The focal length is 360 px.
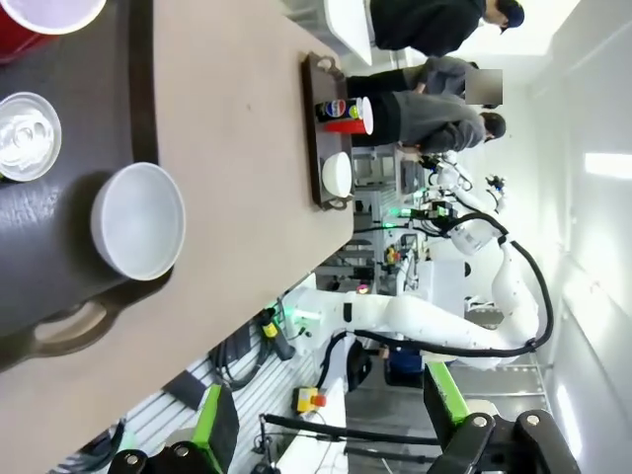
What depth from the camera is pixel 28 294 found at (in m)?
0.256

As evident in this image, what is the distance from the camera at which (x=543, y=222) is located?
147.10 inches

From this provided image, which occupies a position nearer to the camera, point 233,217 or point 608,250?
point 233,217

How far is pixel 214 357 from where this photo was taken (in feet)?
2.390

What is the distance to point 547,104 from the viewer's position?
339.6cm

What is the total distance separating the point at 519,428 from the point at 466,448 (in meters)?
0.018

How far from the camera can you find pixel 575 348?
2795 mm

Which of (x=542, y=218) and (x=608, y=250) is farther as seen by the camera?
(x=542, y=218)

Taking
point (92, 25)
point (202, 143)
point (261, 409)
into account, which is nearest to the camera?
point (92, 25)

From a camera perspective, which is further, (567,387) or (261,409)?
(567,387)

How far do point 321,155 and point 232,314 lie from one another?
43.0 centimetres

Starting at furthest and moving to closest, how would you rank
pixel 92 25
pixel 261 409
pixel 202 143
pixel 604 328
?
pixel 604 328 → pixel 261 409 → pixel 202 143 → pixel 92 25

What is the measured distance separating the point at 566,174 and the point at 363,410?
10.713 feet

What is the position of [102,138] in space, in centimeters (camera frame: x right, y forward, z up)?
(-22.2, 33.0, 11.4)

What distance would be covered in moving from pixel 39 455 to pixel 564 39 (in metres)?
4.645

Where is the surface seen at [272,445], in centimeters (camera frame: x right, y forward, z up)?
(-10.2, 89.6, -56.4)

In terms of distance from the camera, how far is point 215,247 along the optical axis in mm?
521

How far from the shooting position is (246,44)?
1.820 feet

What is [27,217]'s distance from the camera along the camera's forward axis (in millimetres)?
254

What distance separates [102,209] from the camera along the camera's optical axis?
310 mm

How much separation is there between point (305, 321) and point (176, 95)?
729 mm

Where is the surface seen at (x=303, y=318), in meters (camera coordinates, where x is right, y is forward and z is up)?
(-0.013, 1.001, -0.209)

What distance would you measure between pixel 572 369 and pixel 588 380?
0.327 m
